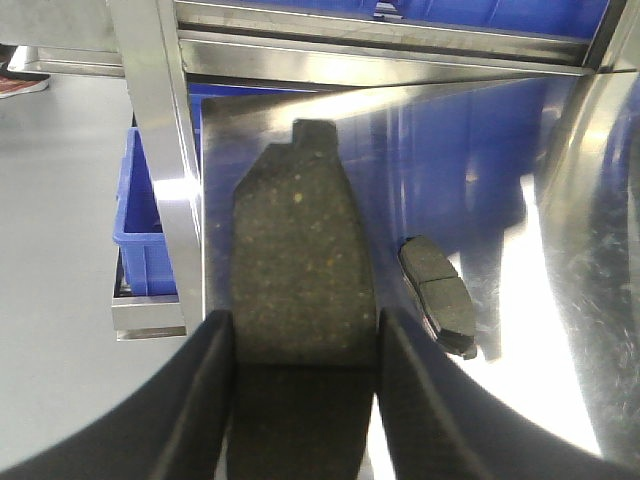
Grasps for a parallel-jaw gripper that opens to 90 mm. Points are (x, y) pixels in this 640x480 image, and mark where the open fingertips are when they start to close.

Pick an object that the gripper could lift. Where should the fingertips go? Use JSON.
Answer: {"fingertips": [[402, 292], [472, 284]]}

